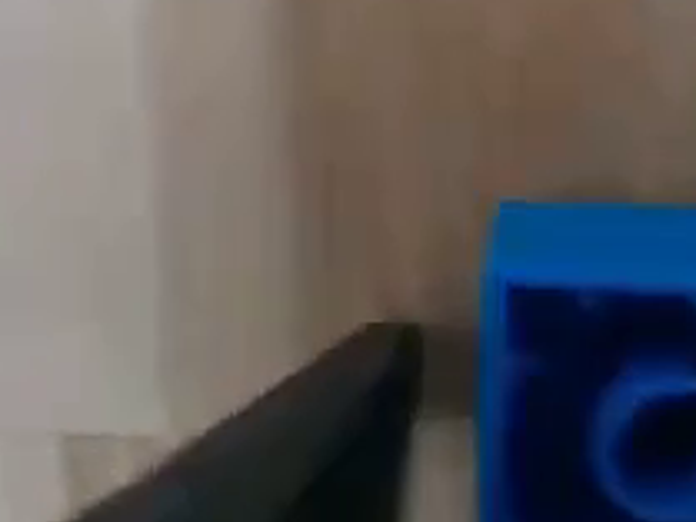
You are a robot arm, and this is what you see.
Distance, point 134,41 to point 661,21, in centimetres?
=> 5
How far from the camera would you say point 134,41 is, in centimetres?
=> 10
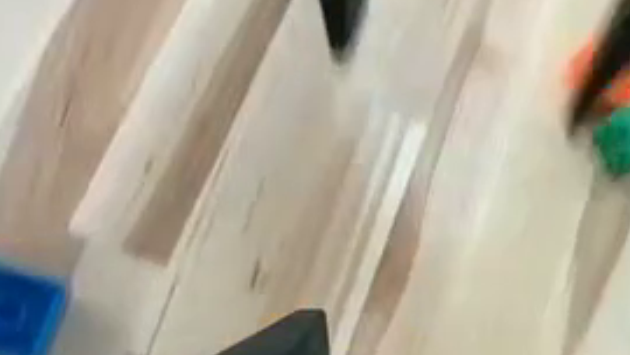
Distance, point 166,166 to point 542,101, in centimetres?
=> 19
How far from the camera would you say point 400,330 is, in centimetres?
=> 36
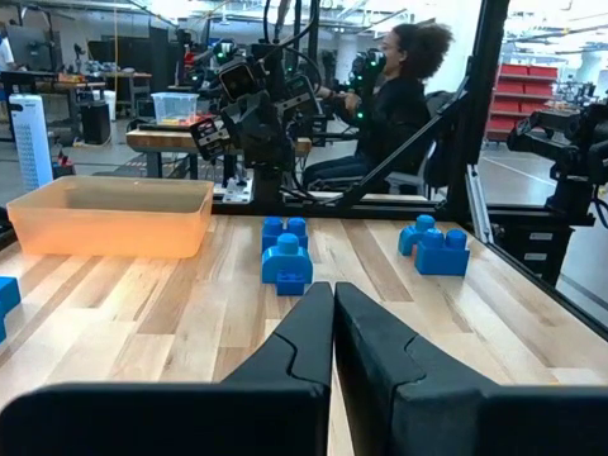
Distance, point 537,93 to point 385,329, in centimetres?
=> 520
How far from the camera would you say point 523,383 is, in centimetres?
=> 36
